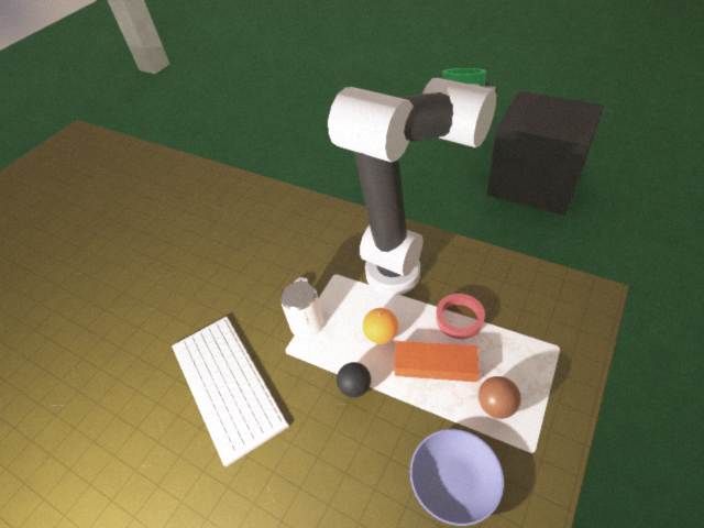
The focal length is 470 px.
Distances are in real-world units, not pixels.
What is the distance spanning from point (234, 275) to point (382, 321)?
0.41 meters

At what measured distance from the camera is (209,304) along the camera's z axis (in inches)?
43.35

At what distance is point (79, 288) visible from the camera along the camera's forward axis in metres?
1.17

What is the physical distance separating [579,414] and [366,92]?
670mm

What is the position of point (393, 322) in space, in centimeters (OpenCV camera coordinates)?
(8.3, 11.8, 94.7)

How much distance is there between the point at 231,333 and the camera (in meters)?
1.02

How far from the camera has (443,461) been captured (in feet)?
2.68

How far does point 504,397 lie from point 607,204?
1.67m

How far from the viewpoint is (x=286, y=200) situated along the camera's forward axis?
131.2 centimetres

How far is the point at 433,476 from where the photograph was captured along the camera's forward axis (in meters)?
0.80

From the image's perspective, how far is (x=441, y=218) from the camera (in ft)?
7.16

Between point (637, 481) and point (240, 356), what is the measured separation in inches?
48.55

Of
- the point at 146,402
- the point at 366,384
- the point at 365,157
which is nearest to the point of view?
the point at 365,157

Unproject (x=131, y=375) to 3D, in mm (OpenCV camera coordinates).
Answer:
(-465, 235, 997)

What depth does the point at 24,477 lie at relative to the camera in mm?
877

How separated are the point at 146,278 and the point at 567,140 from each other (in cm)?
160.5

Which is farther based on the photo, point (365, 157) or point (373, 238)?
point (373, 238)

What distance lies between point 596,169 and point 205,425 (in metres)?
2.15

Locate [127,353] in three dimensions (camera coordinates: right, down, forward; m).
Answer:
(-0.492, 0.196, 1.034)

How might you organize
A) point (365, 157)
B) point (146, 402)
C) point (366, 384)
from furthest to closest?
1. point (146, 402)
2. point (366, 384)
3. point (365, 157)

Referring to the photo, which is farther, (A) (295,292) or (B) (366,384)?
(A) (295,292)

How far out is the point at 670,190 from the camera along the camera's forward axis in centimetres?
214.8

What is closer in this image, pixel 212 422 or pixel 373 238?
pixel 212 422
